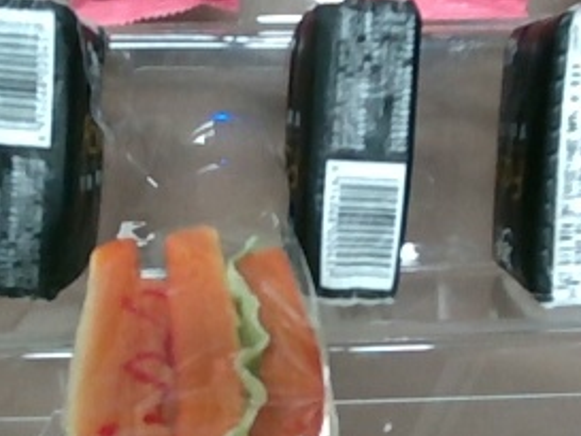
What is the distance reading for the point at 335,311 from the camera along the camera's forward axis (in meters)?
0.22

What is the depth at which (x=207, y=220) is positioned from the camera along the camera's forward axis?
13.33 inches

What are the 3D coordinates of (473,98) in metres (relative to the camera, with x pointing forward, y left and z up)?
(0.340, -0.074, 0.048)

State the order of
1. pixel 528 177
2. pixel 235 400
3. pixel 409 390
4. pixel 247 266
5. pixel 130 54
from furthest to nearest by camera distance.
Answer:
1. pixel 409 390
2. pixel 130 54
3. pixel 528 177
4. pixel 247 266
5. pixel 235 400

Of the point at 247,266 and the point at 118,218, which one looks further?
the point at 118,218

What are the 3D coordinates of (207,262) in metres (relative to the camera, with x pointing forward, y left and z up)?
(0.150, 0.015, -0.008)

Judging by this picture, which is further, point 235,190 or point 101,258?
point 235,190

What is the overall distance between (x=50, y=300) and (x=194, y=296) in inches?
3.09

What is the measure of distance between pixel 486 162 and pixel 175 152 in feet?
0.42

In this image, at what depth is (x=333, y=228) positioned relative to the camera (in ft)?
0.68

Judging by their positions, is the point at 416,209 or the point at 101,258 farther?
the point at 416,209

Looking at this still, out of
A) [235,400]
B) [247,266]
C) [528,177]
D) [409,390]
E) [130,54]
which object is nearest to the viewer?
[235,400]

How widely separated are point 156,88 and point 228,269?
0.20m

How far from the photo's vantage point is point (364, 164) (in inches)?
8.06

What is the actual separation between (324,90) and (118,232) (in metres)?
0.16

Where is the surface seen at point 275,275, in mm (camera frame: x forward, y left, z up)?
(150, 3, -11)

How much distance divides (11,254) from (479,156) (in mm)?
205

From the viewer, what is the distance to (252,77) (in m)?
0.33

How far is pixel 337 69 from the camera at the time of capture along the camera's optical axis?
7.94 inches

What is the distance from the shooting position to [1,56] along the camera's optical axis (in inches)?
7.71

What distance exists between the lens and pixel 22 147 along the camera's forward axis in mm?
199

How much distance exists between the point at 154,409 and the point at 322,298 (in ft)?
0.29

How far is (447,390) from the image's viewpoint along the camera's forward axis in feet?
1.18
